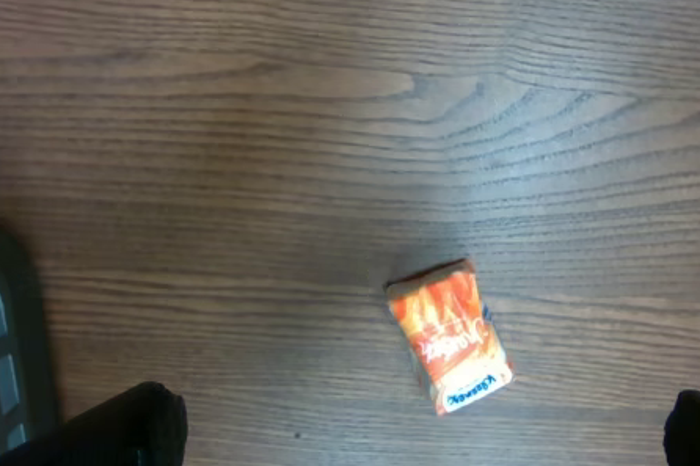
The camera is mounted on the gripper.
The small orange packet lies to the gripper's right.
